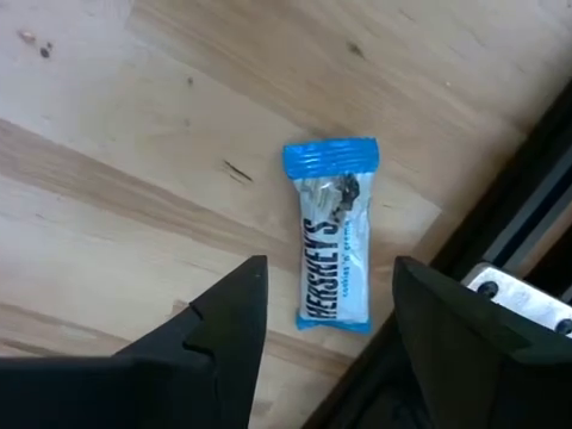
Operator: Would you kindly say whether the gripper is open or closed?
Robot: The gripper is open.
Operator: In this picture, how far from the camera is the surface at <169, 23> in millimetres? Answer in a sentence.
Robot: I'd say 122 mm.
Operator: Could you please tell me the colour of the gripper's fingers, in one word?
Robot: Black.
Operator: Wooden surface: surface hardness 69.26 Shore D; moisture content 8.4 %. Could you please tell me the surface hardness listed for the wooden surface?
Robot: 69.26 Shore D.
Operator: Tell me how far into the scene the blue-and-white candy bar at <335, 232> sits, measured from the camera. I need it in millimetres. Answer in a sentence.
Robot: I'd say 144 mm.
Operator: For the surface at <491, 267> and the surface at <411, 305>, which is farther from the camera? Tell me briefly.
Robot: Looks like the surface at <491, 267>.
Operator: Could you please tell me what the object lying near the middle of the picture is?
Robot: It is a small wrapped Hershey's cookies 'n' creme bar.
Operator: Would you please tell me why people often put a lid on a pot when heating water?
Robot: A lid keeps heat and steam in, so the water boils sooner.
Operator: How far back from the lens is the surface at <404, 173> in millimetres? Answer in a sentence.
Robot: Its depth is about 155 mm.
